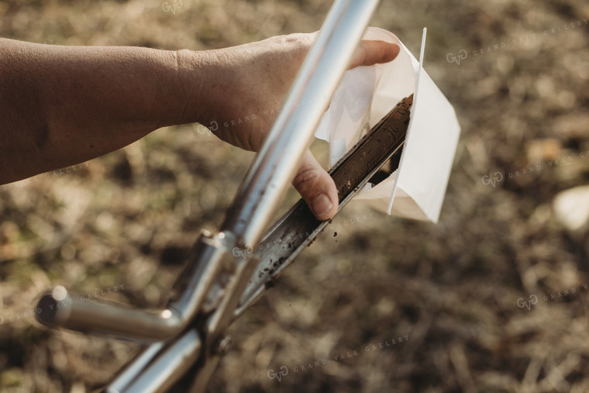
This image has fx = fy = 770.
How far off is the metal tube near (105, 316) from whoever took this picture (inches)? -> 20.9 inches or so.
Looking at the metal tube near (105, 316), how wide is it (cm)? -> I'd estimate 2.0 centimeters.
